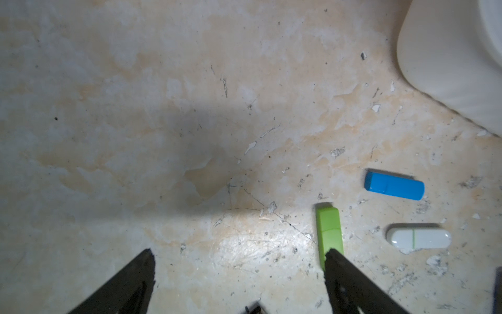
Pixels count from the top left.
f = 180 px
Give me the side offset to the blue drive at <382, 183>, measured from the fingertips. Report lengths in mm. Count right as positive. 122
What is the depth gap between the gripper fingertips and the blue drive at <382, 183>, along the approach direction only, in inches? 2.7
